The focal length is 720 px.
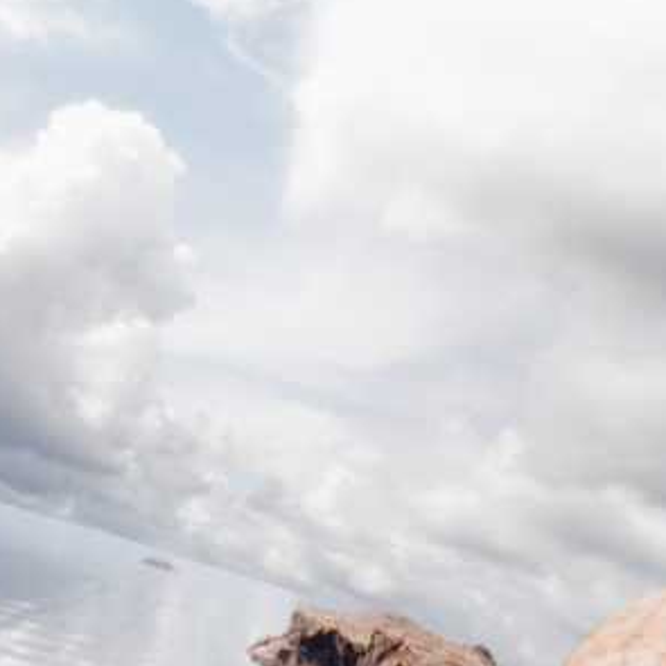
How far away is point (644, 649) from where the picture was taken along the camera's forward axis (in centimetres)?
4698

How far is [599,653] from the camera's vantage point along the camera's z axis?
4887 cm

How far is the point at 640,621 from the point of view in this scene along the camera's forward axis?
161ft

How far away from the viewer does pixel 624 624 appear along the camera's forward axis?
49.7 meters
